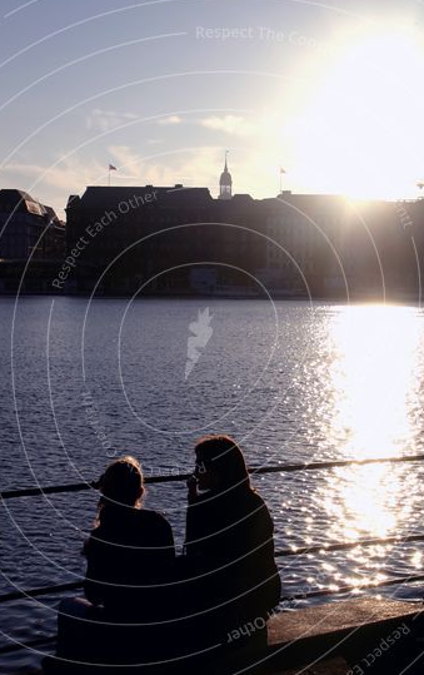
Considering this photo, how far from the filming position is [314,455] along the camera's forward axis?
34.0 m

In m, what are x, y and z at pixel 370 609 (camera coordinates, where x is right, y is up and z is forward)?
(1.07, -1.83, 7.52)

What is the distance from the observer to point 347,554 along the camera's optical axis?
20.4m

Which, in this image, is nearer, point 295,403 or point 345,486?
point 345,486

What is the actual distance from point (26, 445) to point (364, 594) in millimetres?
17147

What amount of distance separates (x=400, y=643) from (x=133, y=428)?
3112cm

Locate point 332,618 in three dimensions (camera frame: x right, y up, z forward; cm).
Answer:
(78, -183, 727)

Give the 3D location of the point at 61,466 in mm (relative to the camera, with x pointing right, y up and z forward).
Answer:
(-3932, -3379, 29258)

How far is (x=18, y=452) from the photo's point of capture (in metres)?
31.4

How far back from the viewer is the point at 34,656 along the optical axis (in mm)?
13840

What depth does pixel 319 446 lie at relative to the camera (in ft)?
118

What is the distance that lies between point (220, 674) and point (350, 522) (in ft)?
57.6

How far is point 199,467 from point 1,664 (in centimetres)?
807

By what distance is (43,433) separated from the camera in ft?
117

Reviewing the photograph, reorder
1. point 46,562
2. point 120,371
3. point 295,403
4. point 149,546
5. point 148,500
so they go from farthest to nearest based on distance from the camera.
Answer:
point 120,371 → point 295,403 → point 148,500 → point 46,562 → point 149,546

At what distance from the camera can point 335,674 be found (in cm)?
755

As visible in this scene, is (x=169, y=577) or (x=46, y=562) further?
(x=46, y=562)

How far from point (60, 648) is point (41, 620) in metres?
9.32

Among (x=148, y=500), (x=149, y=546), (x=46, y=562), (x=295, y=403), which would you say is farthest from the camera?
(x=295, y=403)

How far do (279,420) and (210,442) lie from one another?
3588cm

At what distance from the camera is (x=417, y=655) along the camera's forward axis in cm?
723

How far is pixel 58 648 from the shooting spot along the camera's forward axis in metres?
6.55

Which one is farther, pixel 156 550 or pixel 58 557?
pixel 58 557
